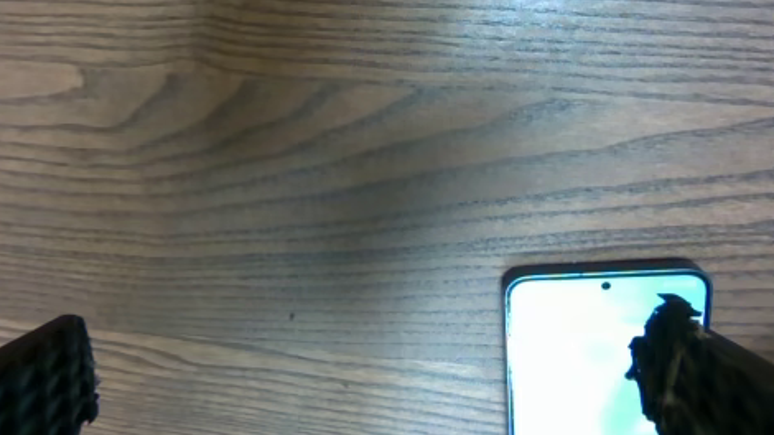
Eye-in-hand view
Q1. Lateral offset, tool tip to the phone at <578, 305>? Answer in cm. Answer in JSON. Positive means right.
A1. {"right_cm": 9}

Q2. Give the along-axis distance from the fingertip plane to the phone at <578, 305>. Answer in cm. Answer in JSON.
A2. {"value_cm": 9}

